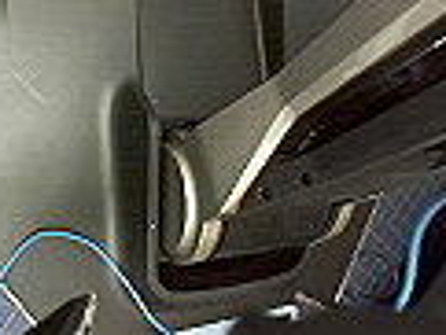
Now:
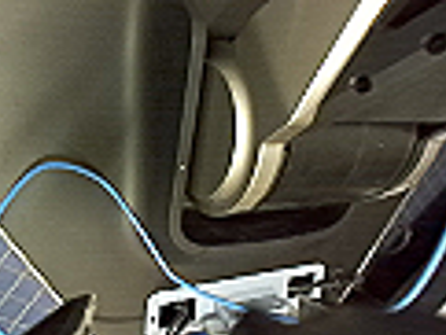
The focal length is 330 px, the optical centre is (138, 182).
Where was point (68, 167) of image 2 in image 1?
[60, 234]
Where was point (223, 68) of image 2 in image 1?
[175, 152]
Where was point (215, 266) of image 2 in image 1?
[192, 312]
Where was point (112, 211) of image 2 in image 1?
[99, 267]
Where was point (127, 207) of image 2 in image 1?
[112, 263]
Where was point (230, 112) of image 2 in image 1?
[179, 184]
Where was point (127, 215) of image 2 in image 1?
[112, 269]
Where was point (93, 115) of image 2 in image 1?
[79, 191]
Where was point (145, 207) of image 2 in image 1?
[128, 261]
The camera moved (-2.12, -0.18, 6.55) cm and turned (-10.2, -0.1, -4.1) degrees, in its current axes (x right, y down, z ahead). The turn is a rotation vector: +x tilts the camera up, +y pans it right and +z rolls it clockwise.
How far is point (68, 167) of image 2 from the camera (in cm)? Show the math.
Same point in image 1: (60, 234)
Lens distortion: small
With the camera's turn undone = (60, 234) rotated by (10.2, 0.1, 4.1) degrees = (60, 169)
Disparity in x = 60 - 68 = -8 px, too small to triangulate
Depth ≈ 25.3 cm
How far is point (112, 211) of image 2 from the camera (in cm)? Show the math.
Same point in image 1: (99, 267)
Lens distortion: small
With the camera's turn undone = (99, 267) rotated by (10.2, 0.1, 4.1) degrees = (97, 204)
Disparity in x = 97 - 112 = -15 px
Pixels from centre = 97 - 138 = -41 px
Depth = (focal length · move right - pixels from centre · move ahead) / disparity = (330 · (-2.12) - (-41) · 6.55) / (-15) = (-699.6 - (-268.55)) / (-15) = -431.05 / (-15) = 28.7 cm
